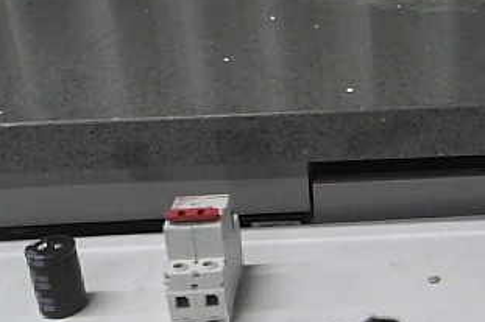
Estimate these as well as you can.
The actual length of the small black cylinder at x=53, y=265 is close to 0.052 metres.
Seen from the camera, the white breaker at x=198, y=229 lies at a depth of 0.455 metres.
